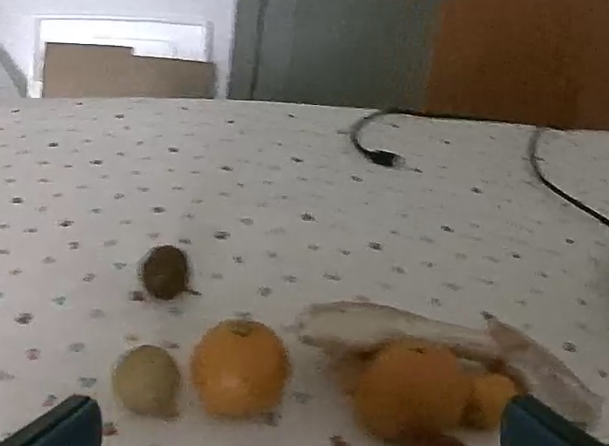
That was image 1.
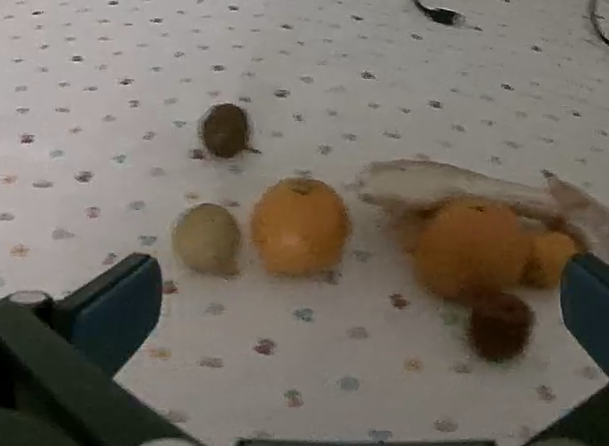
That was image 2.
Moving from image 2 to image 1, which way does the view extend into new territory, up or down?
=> Up
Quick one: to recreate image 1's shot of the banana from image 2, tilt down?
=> No
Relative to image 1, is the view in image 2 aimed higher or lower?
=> Lower
